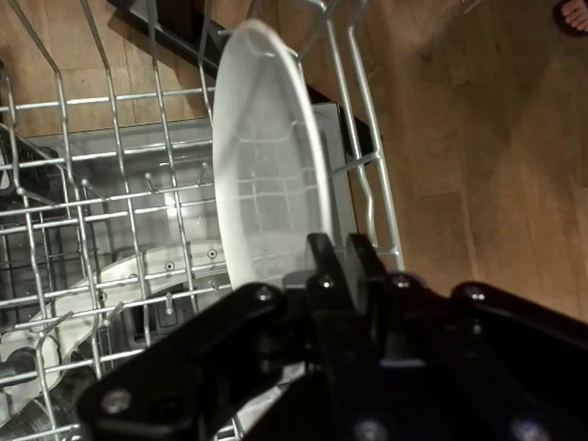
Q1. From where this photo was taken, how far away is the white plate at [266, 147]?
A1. I'd say 27.1 cm.

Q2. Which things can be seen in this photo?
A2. A white plate, a wire dishwasher rack, a black gripper, a wood floor and part of a bare foot.

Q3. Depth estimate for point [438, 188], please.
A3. Close to 113.8 cm.

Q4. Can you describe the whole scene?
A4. The view looks down into an open dishwasher with a metal wire rack, where a white plate stands on its edge. A black gripper reaches in from the bottom of the view. Brown wood flooring fills the right side, and someone's toes show in the top right corner.

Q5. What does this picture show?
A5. A black robotic gripper is at a white plate standing on edge in a metal dishwasher rack, above a wooden floor.

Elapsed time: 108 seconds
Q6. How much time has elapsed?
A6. 108 seconds

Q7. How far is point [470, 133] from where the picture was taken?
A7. Somewhere near 116.8 cm.

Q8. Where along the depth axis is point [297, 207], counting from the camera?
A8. I'd say 24.8 cm.

